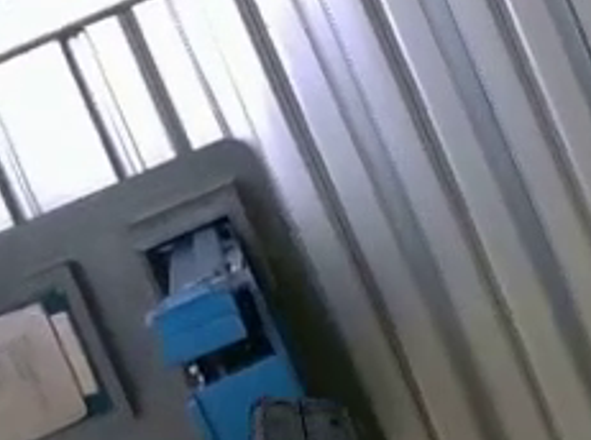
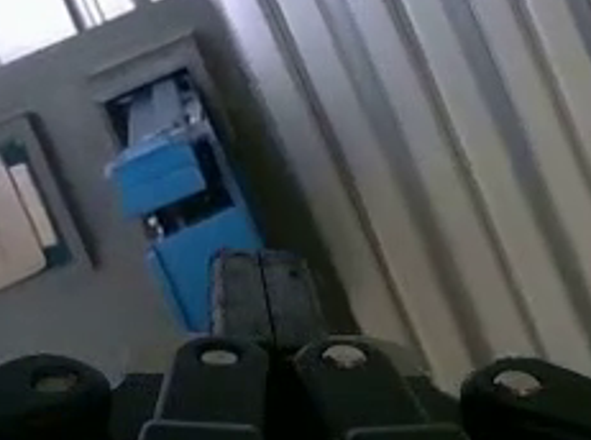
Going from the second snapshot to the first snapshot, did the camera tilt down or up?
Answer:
up
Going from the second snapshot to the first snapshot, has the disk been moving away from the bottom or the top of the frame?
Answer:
the top
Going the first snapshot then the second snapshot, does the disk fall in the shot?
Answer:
no
